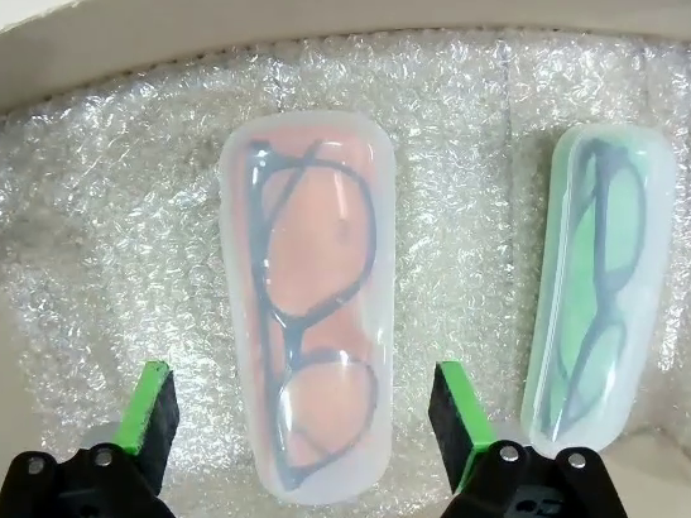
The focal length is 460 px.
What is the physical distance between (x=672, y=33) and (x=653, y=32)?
0.41 inches

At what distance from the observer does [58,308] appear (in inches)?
6.63

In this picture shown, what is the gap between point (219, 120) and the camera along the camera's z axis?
0.520 feet

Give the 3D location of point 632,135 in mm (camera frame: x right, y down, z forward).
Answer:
(124, -53, 166)

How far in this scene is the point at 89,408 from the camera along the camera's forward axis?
0.605ft

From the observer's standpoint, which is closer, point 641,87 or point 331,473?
point 641,87

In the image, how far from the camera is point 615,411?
21.0cm

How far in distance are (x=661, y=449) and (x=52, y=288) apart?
0.352m

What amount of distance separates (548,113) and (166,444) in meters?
0.187

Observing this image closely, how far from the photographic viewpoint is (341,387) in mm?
201

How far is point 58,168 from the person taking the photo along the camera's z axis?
15.2 cm

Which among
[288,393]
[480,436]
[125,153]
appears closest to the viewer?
[480,436]

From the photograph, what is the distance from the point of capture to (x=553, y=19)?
14.0cm

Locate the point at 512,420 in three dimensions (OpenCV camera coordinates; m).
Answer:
(0.088, 0.085, 0.220)

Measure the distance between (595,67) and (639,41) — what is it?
0.031 m

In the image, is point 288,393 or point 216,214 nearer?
point 216,214

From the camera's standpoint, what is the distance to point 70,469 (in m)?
0.085

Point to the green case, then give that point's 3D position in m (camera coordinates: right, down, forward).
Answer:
(596, 282), at (0.109, 0.010, 0.177)

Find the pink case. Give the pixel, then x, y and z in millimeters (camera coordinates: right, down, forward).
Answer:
[306,315], at (-16, 23, 187)
